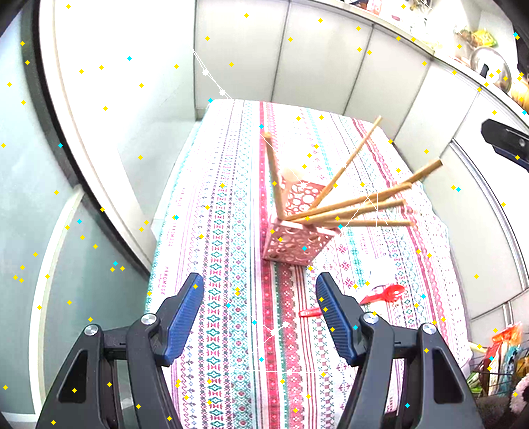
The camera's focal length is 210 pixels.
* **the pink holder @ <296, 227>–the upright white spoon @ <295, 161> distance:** 8.0 centimetres.
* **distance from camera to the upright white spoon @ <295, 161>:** 24.4 centimetres.
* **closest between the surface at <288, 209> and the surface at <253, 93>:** The surface at <288, 209>.
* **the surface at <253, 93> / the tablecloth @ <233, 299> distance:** 101.6 centimetres.
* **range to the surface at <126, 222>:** 28.2 centimetres.
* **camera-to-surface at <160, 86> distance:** 55.0 centimetres.
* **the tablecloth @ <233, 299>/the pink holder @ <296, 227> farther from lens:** The tablecloth.
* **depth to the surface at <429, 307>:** 28.0 centimetres.
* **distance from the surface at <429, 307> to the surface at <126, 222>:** 54.7 centimetres.
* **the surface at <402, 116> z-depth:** 99.8 centimetres.
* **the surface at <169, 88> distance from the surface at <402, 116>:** 124.8 centimetres.
